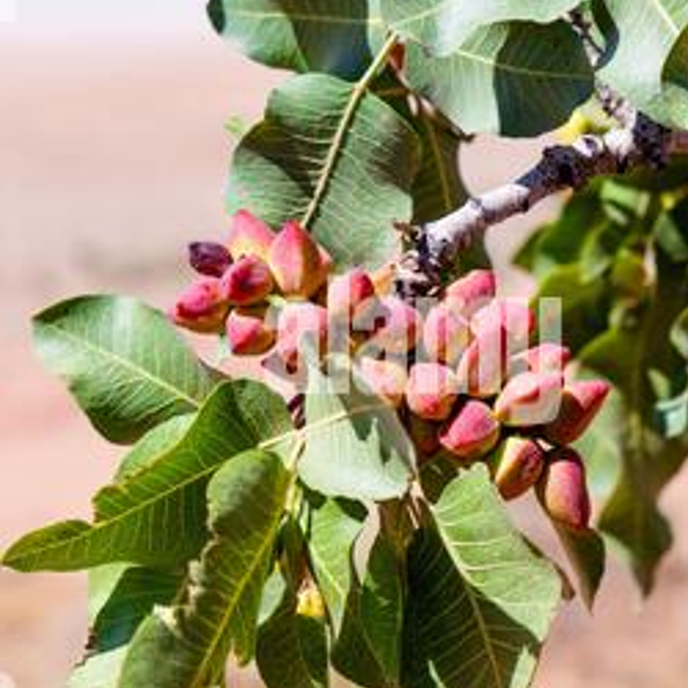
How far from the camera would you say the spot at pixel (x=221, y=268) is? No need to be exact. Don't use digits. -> Thirty-two inches.
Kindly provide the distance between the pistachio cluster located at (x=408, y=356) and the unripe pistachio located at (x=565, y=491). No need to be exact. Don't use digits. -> Two inches.
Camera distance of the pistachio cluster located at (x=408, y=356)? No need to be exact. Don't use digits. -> Thirty-one inches.
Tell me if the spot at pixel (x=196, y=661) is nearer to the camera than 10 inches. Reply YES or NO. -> NO.
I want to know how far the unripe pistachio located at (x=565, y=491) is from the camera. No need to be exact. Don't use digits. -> Thirty-one inches.
